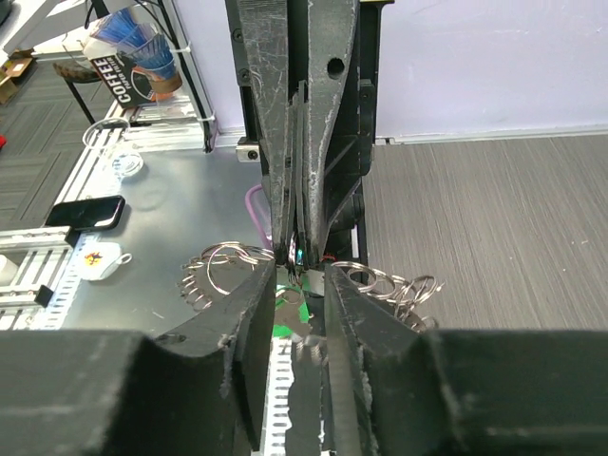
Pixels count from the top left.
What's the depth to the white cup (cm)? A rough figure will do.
63cm.

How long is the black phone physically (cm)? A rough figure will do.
14cm.

